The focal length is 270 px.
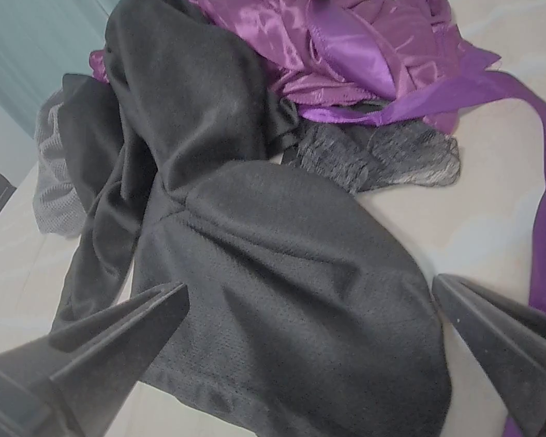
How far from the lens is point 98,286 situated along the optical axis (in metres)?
0.173

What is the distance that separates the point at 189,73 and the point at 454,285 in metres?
0.157

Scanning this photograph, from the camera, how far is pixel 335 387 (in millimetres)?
75

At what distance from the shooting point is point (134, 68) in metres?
0.132

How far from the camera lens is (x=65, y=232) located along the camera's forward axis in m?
0.255

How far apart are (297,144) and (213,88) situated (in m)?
0.058

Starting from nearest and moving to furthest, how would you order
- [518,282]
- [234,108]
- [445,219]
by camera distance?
1. [518,282]
2. [445,219]
3. [234,108]

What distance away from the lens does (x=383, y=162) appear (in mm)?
114

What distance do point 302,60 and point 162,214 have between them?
0.130m

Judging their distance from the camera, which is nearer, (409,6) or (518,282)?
(518,282)

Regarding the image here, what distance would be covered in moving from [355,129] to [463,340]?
0.107 metres

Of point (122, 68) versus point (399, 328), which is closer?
point (399, 328)

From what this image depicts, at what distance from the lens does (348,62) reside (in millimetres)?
134

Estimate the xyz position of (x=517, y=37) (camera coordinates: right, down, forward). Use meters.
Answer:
(0.163, -0.111, 0.106)

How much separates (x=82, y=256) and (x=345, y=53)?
0.225 metres

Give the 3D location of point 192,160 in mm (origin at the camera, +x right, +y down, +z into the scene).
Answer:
(-42, -28, 134)

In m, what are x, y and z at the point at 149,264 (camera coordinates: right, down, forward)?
(-0.067, 0.027, 0.144)

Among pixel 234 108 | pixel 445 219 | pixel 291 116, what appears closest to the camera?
pixel 445 219

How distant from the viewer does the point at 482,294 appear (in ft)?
0.225

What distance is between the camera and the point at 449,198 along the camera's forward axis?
9.6 cm

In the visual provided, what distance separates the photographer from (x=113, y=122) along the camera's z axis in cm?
18.5

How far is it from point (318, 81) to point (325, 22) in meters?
0.038

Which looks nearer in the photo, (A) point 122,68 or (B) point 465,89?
(B) point 465,89
